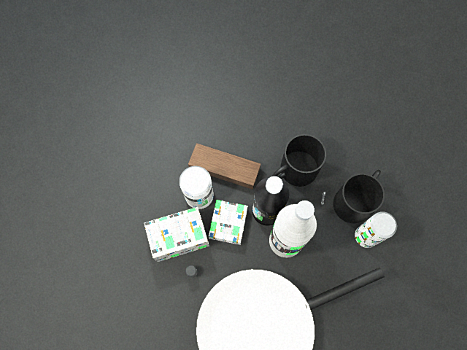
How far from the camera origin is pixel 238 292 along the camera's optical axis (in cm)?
100.0

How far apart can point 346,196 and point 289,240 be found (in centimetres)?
27.9

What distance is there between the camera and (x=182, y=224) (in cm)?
98.4

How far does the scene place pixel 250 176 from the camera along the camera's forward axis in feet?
3.447

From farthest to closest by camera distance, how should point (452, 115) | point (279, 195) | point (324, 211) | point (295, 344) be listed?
point (452, 115) > point (324, 211) > point (295, 344) > point (279, 195)

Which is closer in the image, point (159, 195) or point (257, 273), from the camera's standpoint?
point (257, 273)

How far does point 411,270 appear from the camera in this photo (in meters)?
1.016

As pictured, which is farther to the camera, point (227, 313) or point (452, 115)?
point (452, 115)

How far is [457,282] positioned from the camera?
1008 mm

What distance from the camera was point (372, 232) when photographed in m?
0.916

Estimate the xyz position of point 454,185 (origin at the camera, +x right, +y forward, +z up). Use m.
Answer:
(0.517, 1.075, -0.025)

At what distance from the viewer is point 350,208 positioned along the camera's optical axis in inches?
37.76

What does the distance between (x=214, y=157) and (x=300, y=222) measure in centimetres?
34.8

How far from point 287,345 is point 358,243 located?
0.890 feet

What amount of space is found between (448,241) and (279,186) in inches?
17.99

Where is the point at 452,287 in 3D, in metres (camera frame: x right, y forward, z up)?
(0.478, 1.004, -0.246)

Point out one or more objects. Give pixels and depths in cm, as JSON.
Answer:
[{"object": "can", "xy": [196, 187], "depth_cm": 95.0}, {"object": "bottle", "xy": [269, 200], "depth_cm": 88.6}]

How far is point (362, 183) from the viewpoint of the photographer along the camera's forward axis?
3.388ft
